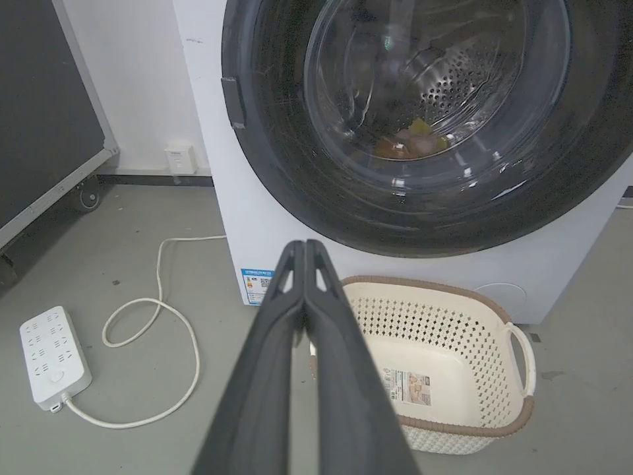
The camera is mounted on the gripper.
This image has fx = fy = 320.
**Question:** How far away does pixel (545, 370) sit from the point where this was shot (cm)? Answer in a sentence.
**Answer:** Pixel (545, 370) appears at a camera distance of 60.3 cm.

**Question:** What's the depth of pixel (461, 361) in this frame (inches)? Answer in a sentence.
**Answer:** Looking through the camera, pixel (461, 361) is about 24.0 in away.

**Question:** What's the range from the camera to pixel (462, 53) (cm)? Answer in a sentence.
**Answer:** Pixel (462, 53) sits 39.4 cm from the camera.

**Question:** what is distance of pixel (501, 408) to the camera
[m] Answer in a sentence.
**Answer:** Pixel (501, 408) sits 0.471 m from the camera.

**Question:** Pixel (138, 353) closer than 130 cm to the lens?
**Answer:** Yes

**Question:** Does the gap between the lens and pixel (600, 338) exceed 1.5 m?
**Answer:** No

